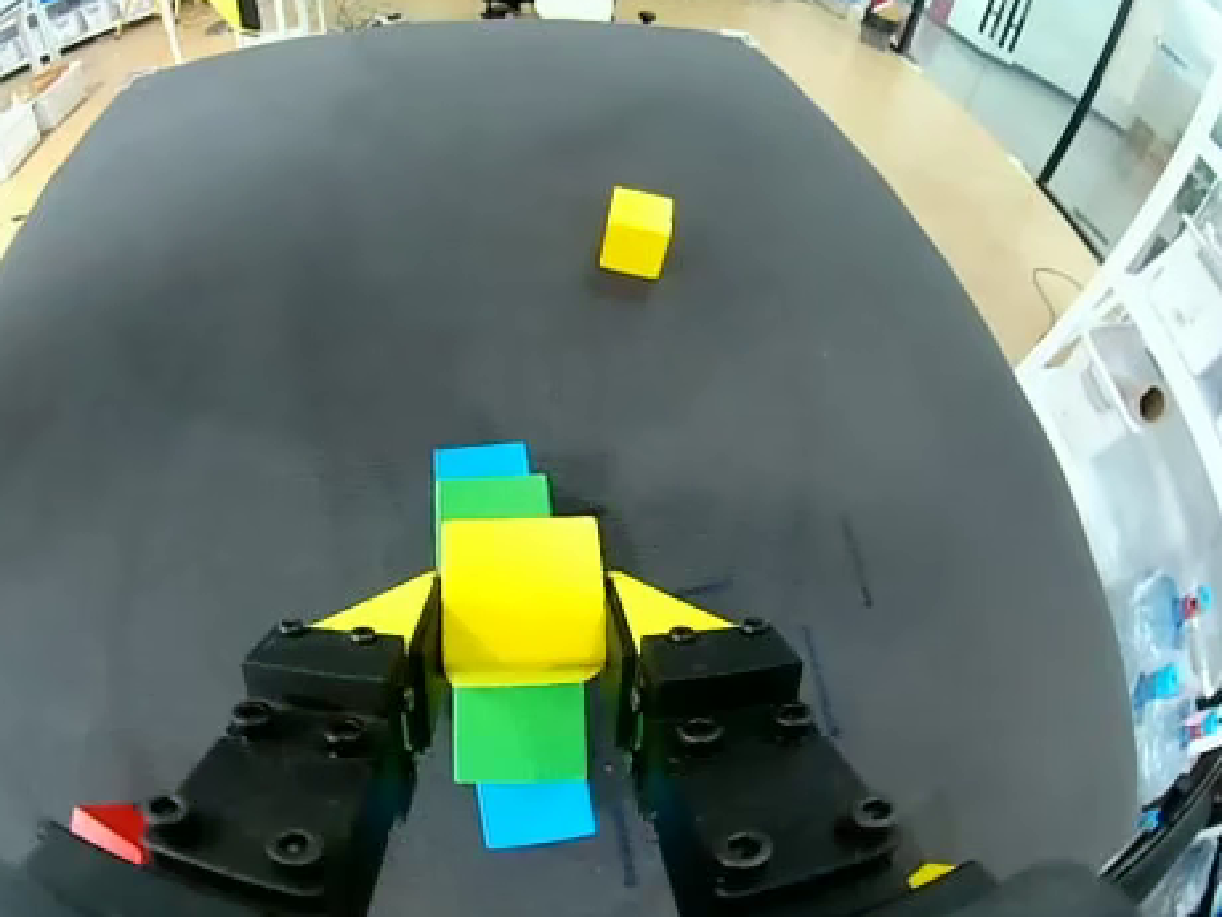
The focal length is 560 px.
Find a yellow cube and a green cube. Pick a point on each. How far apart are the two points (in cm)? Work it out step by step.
Yellow cube: at (641, 216), depth: about 25.7 cm
Green cube: at (516, 734), depth: about 10.7 cm
Gap in the image plane: about 16.4 cm
Depth gap = 25.7 - 10.7 = 15.0 cm
Distance = sqrt(gap in the image plane^2 + depth gap^2) = sqrt(16.4^2 + 15.0^2) = 22.2 cm
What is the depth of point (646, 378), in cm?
23.9
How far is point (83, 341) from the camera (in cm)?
22.9
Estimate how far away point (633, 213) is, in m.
0.26
